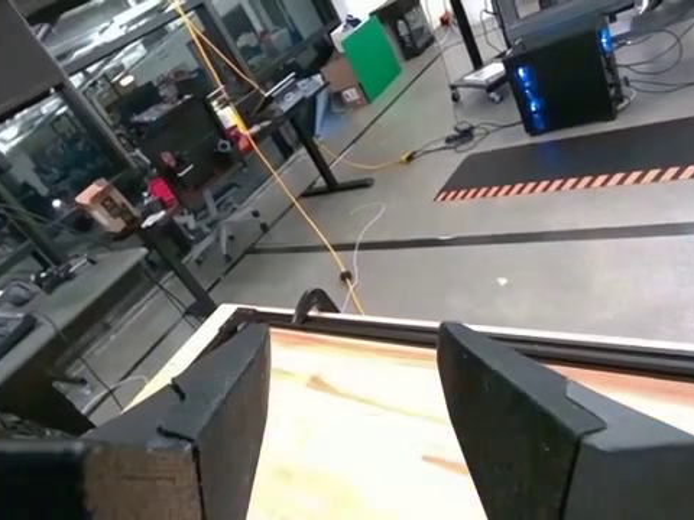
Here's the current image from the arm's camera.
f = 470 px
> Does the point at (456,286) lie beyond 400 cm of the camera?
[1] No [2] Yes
[1] No
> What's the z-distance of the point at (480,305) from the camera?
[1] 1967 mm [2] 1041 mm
[1] 1967 mm
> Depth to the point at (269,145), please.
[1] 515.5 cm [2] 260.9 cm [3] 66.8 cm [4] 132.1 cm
[1] 515.5 cm
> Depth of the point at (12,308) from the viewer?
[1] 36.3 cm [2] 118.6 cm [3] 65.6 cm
[2] 118.6 cm
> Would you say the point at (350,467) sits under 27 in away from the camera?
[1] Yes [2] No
[1] Yes
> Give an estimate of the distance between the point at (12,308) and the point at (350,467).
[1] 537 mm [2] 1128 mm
[2] 1128 mm
